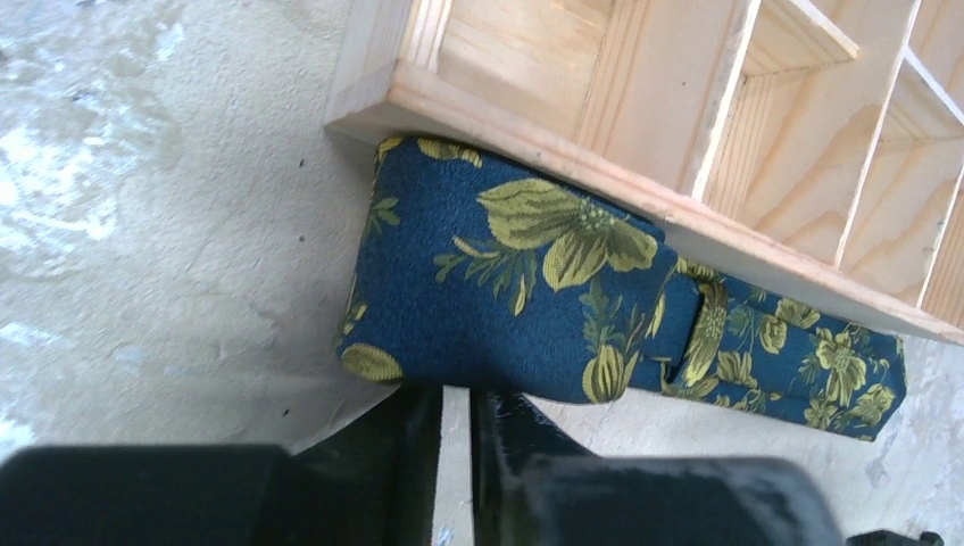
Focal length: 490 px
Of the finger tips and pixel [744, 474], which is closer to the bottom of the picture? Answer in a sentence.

Pixel [744, 474] is nearer the bottom of the picture than the finger tips.

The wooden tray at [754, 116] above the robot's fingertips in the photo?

Yes.

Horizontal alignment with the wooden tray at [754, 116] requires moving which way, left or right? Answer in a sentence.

It's right for the wooden tray.

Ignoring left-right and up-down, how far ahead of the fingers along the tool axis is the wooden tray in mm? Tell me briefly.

The wooden tray: 93 mm.

